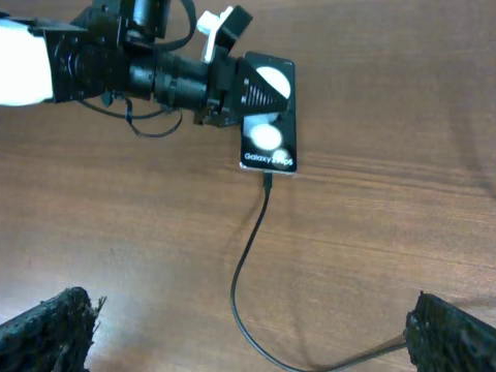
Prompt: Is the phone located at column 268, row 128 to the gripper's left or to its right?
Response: right

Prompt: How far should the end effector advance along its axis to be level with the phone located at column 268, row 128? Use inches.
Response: 13.6 inches forward.

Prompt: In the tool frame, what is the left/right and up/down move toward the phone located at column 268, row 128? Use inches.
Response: 0.6 inches right, then 1.6 inches down.

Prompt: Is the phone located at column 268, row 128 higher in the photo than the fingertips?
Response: Yes.

